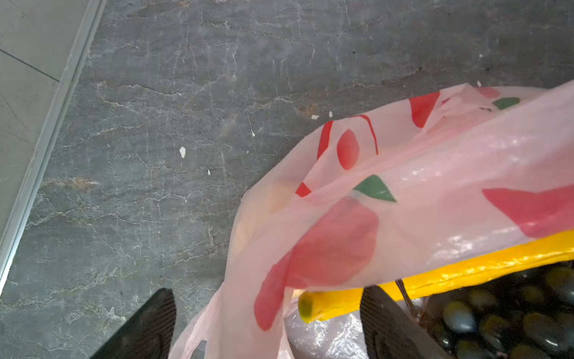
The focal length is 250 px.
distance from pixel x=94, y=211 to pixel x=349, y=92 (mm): 269
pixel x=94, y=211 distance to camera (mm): 238
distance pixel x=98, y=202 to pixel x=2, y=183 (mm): 165
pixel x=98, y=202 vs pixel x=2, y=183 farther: pixel x=2, y=183
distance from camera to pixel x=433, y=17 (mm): 231
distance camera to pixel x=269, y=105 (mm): 234
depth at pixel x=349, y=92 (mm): 229
